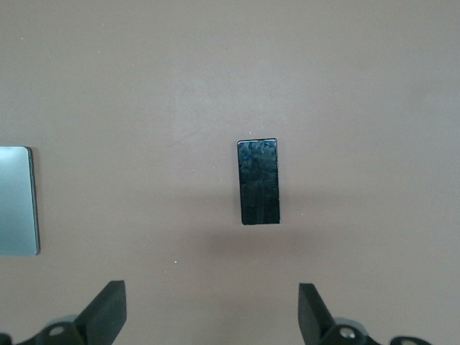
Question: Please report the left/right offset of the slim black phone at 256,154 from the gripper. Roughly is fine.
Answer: 0.06 m right or so.

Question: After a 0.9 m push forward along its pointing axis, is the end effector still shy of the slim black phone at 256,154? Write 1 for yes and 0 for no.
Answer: 0

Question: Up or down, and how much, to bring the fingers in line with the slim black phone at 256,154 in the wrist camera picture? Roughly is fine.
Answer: Jog 0.07 m up.

